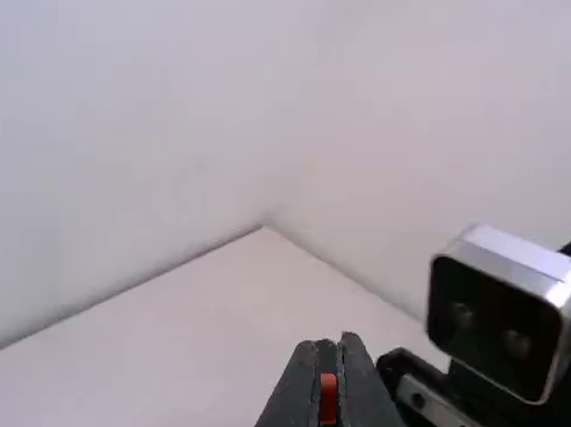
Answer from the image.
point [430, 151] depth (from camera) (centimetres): 86.5
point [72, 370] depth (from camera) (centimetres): 55.6
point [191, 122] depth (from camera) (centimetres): 65.1
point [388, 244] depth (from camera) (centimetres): 95.4
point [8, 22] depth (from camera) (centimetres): 39.2
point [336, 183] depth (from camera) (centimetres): 97.9
